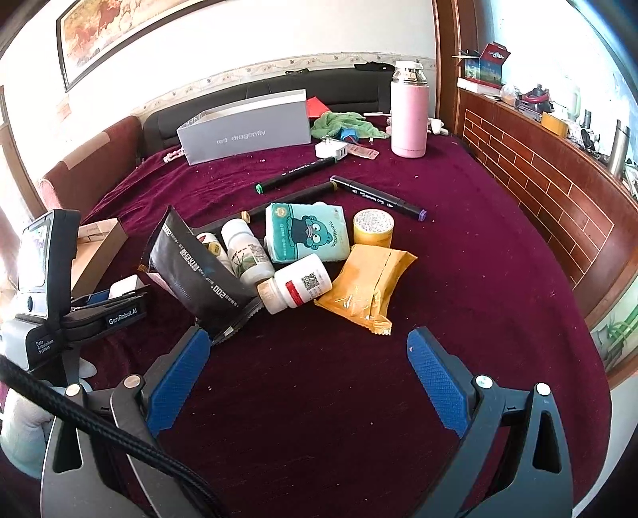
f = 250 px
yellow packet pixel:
369,279
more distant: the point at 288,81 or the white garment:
White garment not found.
